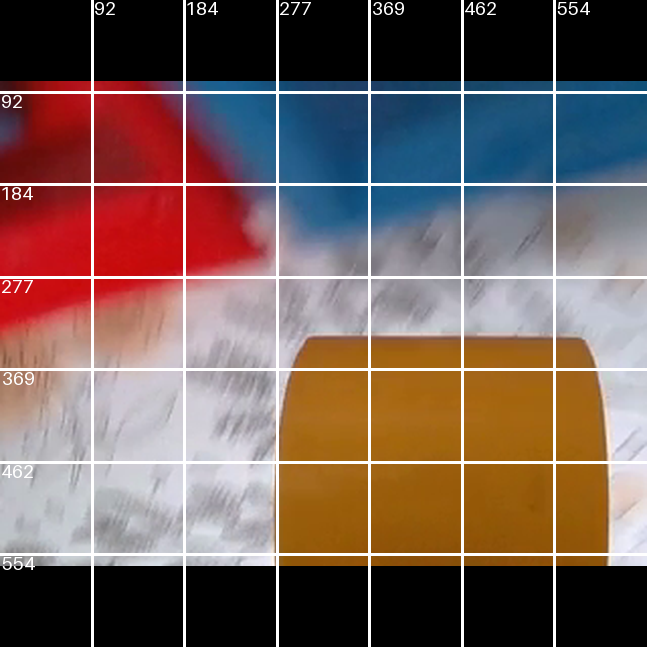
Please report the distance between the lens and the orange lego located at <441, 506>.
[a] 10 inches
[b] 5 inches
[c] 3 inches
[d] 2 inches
[c] 3 inches
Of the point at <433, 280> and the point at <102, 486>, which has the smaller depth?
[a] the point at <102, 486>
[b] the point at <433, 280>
[b] the point at <433, 280>
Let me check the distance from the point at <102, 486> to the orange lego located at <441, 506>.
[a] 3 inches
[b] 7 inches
[b] 7 inches
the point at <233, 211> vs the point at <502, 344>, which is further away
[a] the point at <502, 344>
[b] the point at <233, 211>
[b] the point at <233, 211>
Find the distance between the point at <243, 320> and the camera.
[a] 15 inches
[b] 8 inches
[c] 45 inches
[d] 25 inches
[b] 8 inches
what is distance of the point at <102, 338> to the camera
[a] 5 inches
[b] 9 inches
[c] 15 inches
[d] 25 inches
[b] 9 inches
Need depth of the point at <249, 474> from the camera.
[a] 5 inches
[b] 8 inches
[b] 8 inches
